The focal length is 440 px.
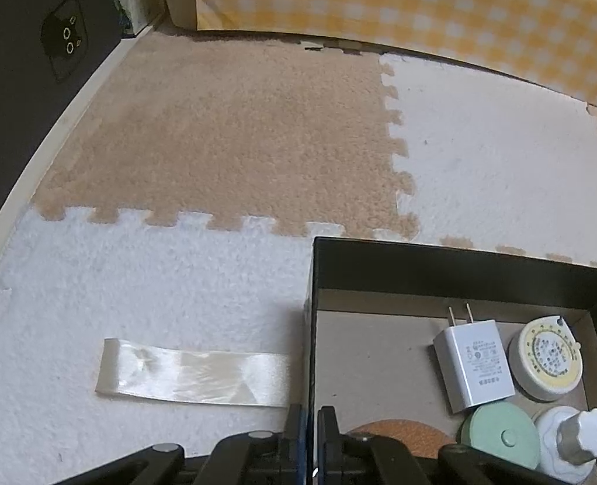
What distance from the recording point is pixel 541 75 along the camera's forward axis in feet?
1.545

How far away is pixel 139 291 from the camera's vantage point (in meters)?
0.265

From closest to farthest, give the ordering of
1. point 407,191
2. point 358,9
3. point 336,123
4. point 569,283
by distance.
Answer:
point 569,283
point 407,191
point 336,123
point 358,9

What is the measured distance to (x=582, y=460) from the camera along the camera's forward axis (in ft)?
0.607

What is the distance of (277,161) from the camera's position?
1.141ft

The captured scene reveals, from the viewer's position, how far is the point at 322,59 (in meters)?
0.463

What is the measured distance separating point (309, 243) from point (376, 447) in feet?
0.684

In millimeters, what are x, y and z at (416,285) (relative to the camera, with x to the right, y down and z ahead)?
(67, 23, 241)

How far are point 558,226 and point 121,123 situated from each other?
1.315 ft

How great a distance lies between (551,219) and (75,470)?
40.2 centimetres

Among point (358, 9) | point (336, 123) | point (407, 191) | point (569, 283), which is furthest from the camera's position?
point (358, 9)

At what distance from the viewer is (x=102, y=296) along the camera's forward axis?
0.262m

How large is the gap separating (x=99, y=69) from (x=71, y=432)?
0.402 m

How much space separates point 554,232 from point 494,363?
17.1 centimetres

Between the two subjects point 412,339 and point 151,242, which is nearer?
point 412,339

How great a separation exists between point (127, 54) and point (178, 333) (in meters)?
0.382

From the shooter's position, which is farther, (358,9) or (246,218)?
(358,9)

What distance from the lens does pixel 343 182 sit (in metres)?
0.338

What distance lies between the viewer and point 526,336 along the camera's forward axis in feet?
0.786

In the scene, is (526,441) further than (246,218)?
No

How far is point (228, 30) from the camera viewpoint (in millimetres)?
473

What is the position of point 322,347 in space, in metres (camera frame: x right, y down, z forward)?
(0.014, 0.061, 0.246)

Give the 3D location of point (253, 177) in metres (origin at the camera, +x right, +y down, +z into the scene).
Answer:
(-0.034, -0.050, 0.335)
